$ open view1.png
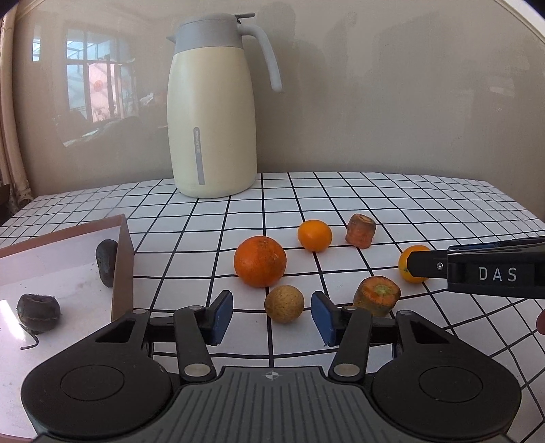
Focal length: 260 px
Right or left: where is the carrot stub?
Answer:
right
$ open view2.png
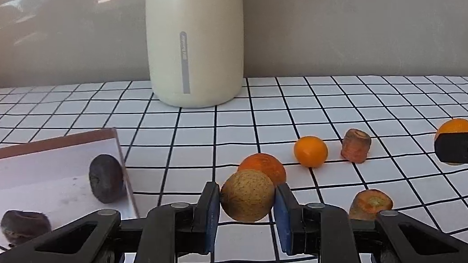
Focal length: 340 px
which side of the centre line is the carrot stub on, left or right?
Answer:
right
